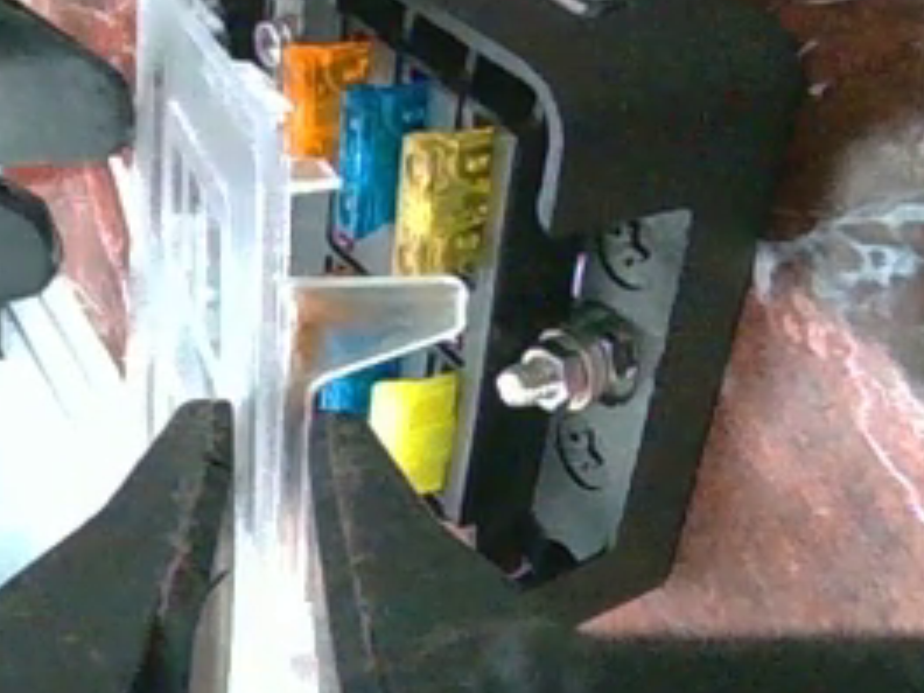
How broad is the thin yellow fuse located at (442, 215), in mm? 10 mm
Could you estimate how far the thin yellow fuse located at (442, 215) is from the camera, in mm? 153 mm
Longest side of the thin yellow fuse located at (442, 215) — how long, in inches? 0.6 in
